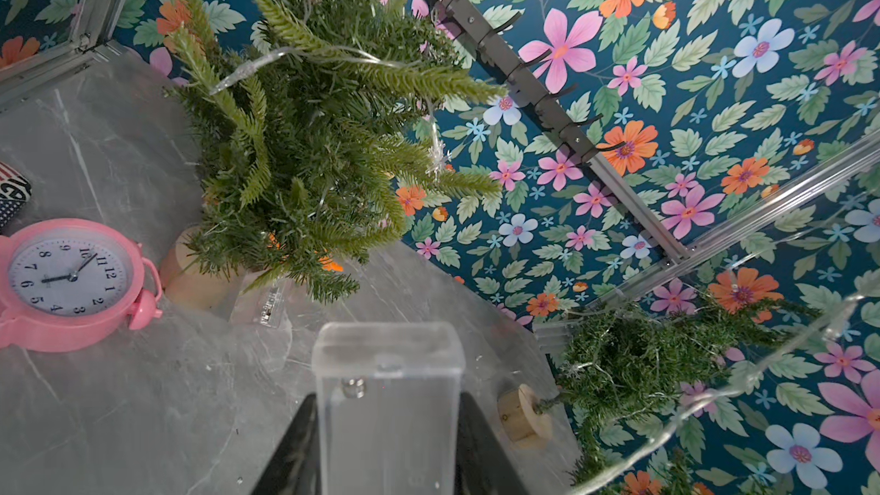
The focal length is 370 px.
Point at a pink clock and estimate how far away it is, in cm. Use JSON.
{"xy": [66, 272], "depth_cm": 31.8}
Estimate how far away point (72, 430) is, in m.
0.29
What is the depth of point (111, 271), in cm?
34.5
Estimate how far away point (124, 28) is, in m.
0.60
